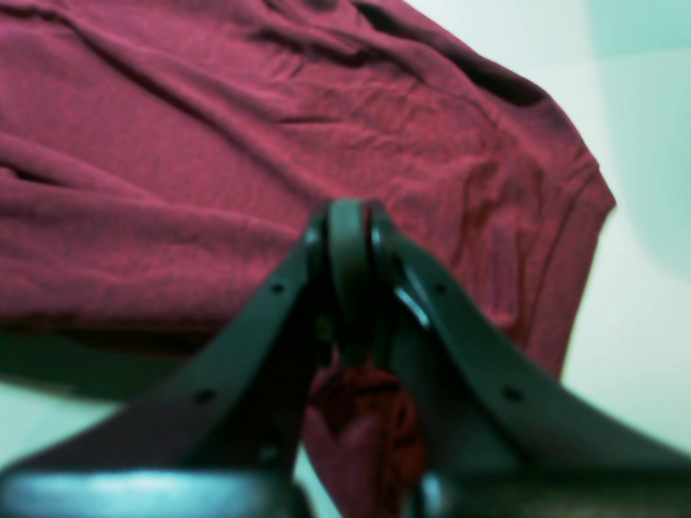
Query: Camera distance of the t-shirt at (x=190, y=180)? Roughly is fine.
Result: 0.21 metres
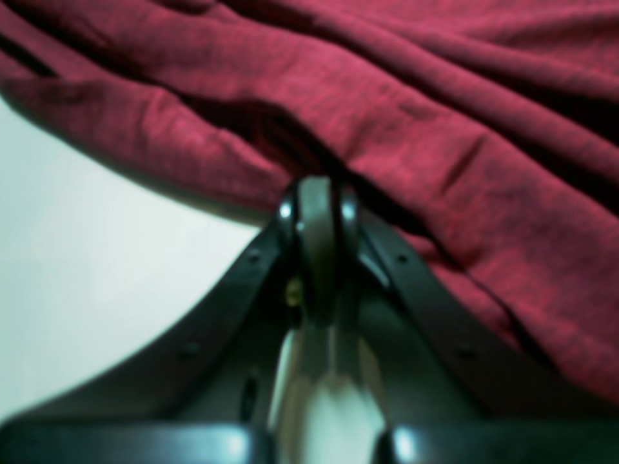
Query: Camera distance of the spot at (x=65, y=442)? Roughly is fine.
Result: 0.04 metres
